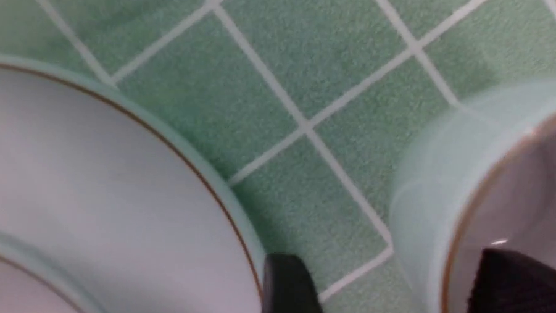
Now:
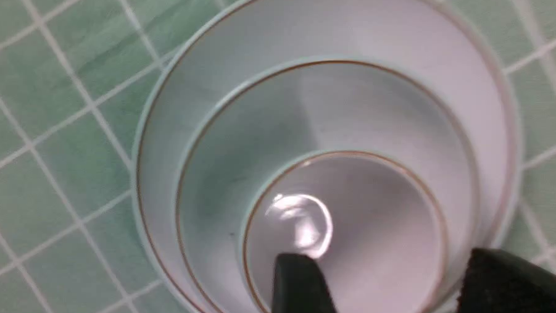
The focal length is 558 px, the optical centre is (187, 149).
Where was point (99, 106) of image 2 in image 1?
out of view
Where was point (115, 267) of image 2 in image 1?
out of view
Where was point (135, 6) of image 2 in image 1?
out of view
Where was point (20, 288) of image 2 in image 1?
out of view
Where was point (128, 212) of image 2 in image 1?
out of view
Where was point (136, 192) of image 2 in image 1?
out of view
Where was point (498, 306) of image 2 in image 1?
on the gripper
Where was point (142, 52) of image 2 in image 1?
out of view
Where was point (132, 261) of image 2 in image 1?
out of view
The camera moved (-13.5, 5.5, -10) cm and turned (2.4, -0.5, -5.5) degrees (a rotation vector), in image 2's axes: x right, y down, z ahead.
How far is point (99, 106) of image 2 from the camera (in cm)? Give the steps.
Same point in image 1: out of view, so can't triangulate
Depth ≈ 28.3 cm
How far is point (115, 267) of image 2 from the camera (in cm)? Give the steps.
Same point in image 1: out of view, so can't triangulate
Depth ≈ 29.4 cm
